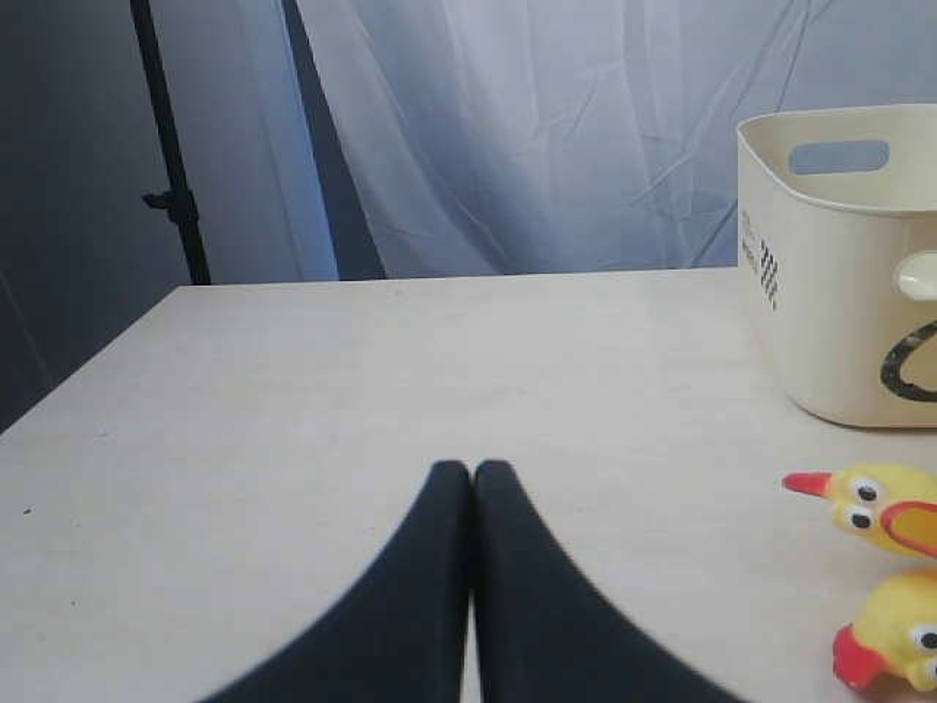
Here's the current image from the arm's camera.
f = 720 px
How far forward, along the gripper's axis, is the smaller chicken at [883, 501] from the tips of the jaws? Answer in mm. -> About 141 mm, forward only.
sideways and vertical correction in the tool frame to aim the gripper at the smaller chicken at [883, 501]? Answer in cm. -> The gripper should go 16.2 cm right and 9.5 cm down.
